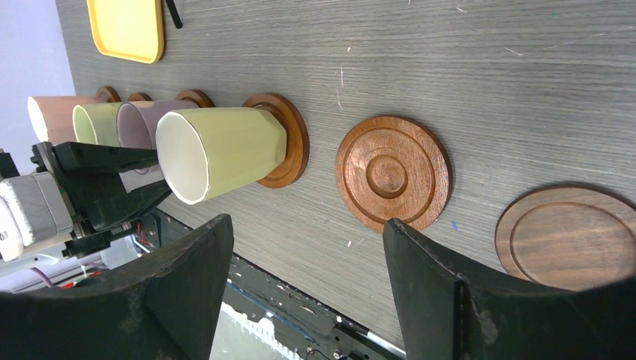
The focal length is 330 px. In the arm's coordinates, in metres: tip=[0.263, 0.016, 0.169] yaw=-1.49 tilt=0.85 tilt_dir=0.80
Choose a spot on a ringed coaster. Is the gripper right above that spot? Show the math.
Ringed coaster: pixel (391, 173)
Spot straight below the gripper: (421, 165)
Offset right in the picture ≈ -0.027 m
Offset up in the picture ≈ -0.011 m
Picture right, in the arm's axes = (cos(yaw), sin(yaw)) = (cos(-1.49), sin(-1.49)) = (0.081, -0.997)
Picture up, in the arm's axes = (-sin(yaw), cos(yaw)) = (0.997, 0.081)
Move = offset right * picture right + offset up * picture up = -0.027 * (0.081, -0.997) + (-0.011) * (0.997, 0.081) = (-0.013, 0.026) m
Goal = tip + move = (0.263, 0.016) + (-0.013, 0.026) = (0.250, 0.042) m
Distance to move = sqrt((-0.013)^2 + 0.026^2) = 0.029 m
Lined up (within 0.02 m)? 0.029 >= 0.02, so no
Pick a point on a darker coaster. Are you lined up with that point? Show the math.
Darker coaster: pixel (570, 236)
Spot straight below the gripper: (421, 165)
Offset right in the picture ≈ 0.105 m
Offset up in the picture ≈ -0.036 m
Picture right, in the arm's axes = (cos(yaw), sin(yaw)) = (cos(-1.49), sin(-1.49)) = (0.081, -0.997)
Picture up, in the arm's axes = (-sin(yaw), cos(yaw)) = (0.997, 0.081)
Move = offset right * picture right + offset up * picture up = 0.105 * (0.081, -0.997) + (-0.036) * (0.997, 0.081) = (-0.027, -0.108) m
Goal = tip + move = (0.263, 0.016) + (-0.027, -0.108) = (0.236, -0.092) m
Distance to move = sqrt((-0.027)^2 + (-0.108)^2) = 0.111 m
Lined up (within 0.02 m)? 0.111 >= 0.02, so no
